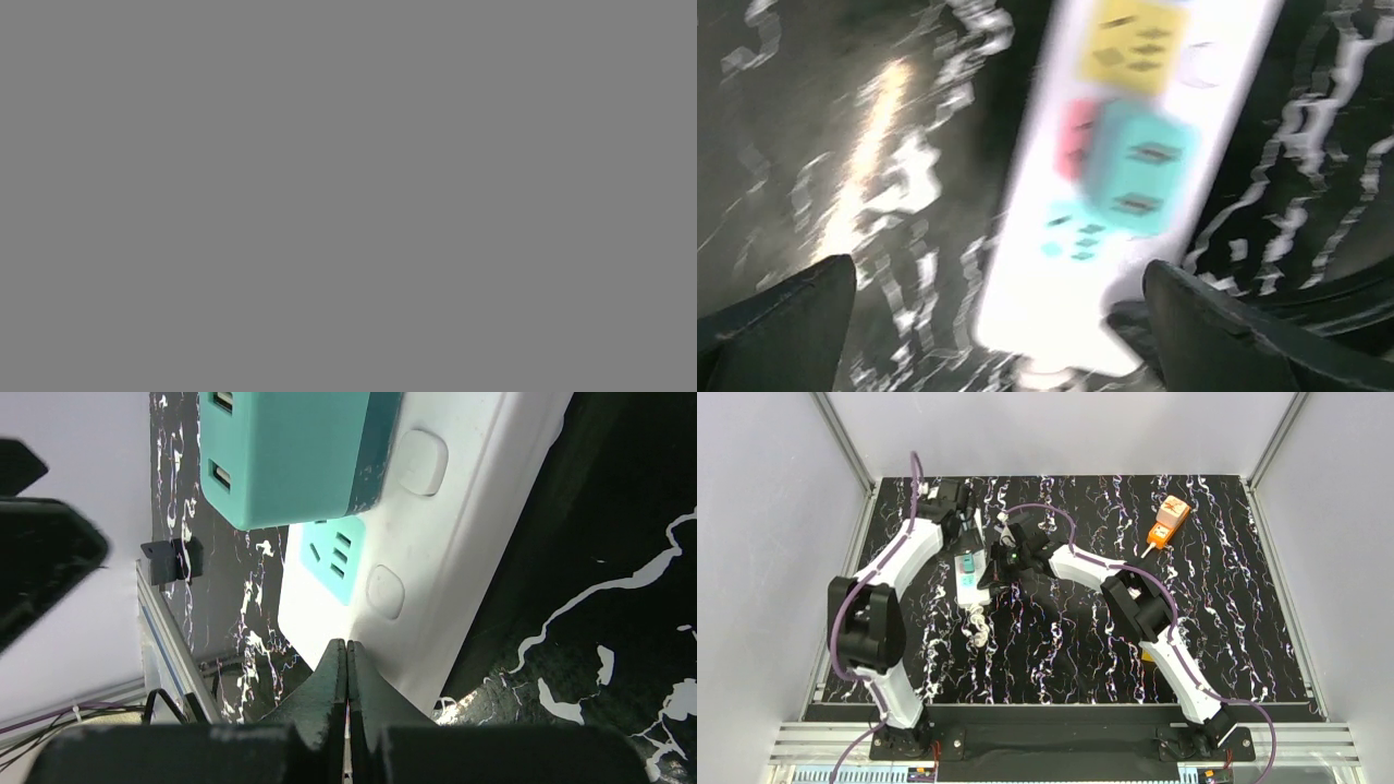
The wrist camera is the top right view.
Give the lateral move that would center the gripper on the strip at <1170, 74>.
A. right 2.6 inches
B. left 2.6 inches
A
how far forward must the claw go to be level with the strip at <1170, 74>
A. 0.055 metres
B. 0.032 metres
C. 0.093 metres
C
